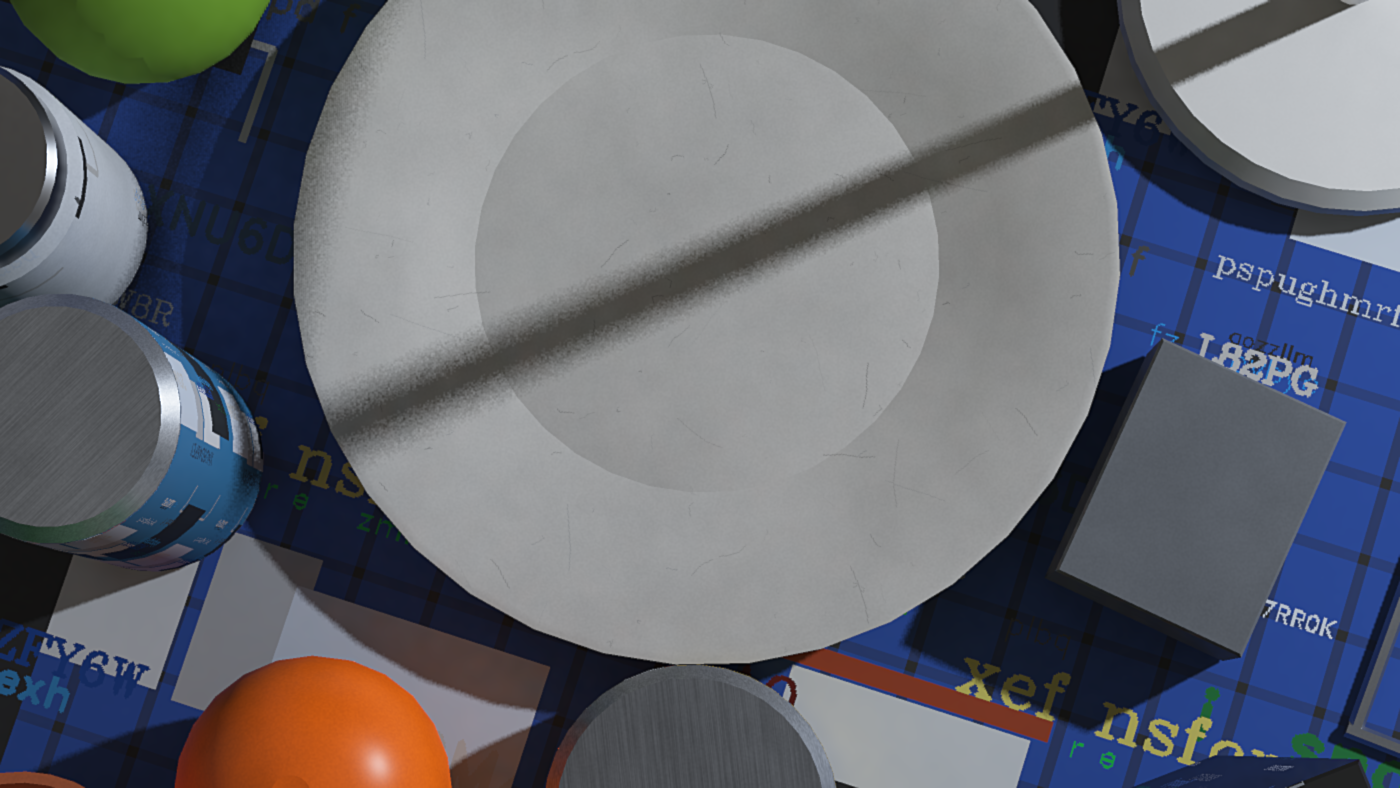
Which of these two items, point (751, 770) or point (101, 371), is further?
point (751, 770)

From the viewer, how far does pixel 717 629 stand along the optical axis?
78.5cm

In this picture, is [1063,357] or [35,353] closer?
[35,353]

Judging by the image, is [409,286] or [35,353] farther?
[409,286]

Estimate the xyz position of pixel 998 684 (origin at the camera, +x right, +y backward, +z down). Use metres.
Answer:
(0.089, -0.801, 0.087)

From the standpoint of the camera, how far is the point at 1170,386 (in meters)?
0.777

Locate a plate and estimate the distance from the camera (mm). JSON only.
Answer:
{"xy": [706, 303], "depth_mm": 815}

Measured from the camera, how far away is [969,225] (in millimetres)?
812

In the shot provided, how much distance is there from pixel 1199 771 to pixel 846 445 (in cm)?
14.3

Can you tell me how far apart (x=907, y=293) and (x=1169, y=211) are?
3.33 inches

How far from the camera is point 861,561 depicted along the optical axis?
2.595 ft

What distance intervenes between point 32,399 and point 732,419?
0.708 ft

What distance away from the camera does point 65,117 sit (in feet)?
2.450

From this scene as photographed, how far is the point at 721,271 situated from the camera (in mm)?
816

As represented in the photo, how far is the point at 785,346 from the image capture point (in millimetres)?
812

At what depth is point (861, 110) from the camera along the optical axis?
821mm

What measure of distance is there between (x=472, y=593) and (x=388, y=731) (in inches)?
2.28

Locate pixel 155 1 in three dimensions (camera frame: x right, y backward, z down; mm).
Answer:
(-156, -766, -112)
